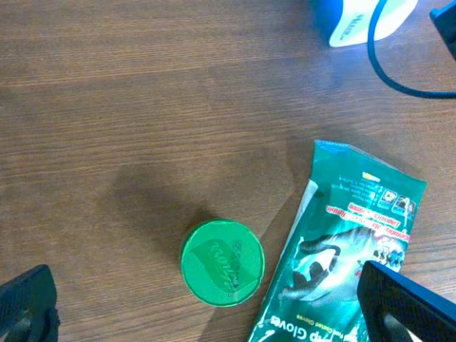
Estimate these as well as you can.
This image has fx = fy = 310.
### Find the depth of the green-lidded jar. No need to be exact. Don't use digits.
two hundred forty-four millimetres

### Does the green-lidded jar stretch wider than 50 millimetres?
yes

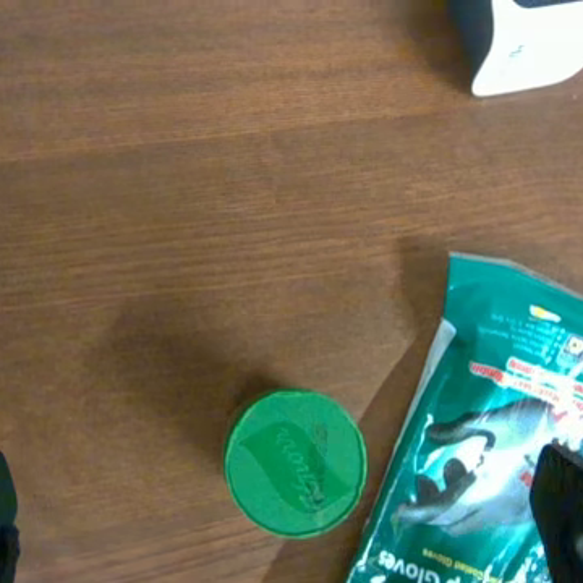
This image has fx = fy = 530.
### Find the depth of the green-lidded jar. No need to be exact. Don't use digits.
two hundred forty-six millimetres

